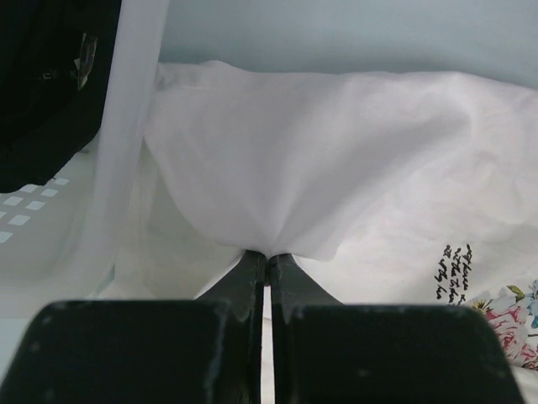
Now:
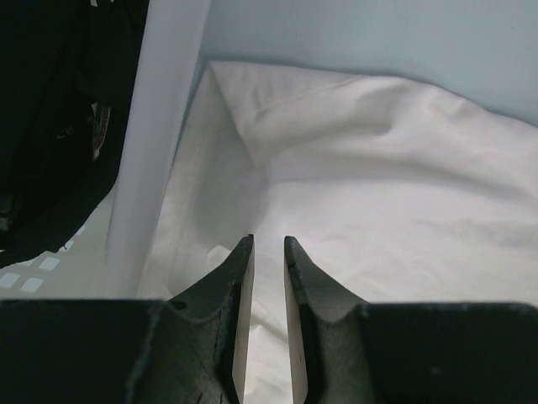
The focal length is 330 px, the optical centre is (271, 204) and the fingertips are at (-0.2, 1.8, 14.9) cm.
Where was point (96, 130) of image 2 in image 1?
[82, 64]
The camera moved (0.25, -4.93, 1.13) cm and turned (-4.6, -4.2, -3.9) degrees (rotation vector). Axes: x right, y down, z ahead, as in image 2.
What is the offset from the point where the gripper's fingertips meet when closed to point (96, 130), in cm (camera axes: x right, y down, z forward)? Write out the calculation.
In image 1: (82, 64)
Lens distortion: small
Corrected for the turn = (82, 64) rotated by (4.6, 4.2, 3.9) degrees = (117, 26)
Shift in y = 26 - 130 = -104 px
Pixels from centre = 26 - 204 = -178 px
Depth = (focal length * move down - pixels from centre * move ahead) / shift = (330 * (-4.93) - (-178) * 1.13) / (-104) = (-1626.9 - (-201.14)) / (-104) = -1425.76 / (-104) = 13.7 cm
Right of the camera = (x - centre x) * depth / focal length = (96 - 271) * 13.7 / 330 = -7.3 cm
Down from the camera = (y - centre y) * depth / focal length = (130 - 204) * 13.7 / 330 = -3.1 cm
Offset = (right, down, depth) - fingertips = (-7.3, -3.1, 13.7) - (-0.2, 1.8, 14.9) = (-7.1, -4.9, -1.2) cm
Between the fingers? no
